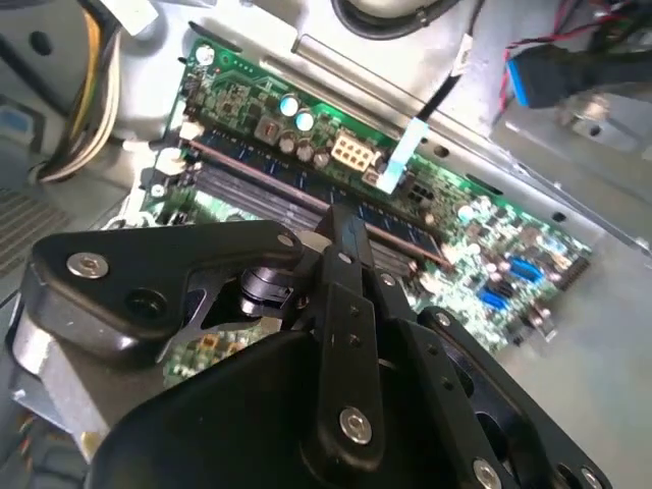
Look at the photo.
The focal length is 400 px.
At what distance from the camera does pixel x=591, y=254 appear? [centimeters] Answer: I'd estimate 23.5 cm.
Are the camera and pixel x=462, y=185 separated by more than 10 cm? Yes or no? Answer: Yes
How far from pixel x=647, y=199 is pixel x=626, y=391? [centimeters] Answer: The distance is about 12.7 cm.
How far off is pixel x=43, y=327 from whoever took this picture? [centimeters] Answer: Roughly 6.6 cm.
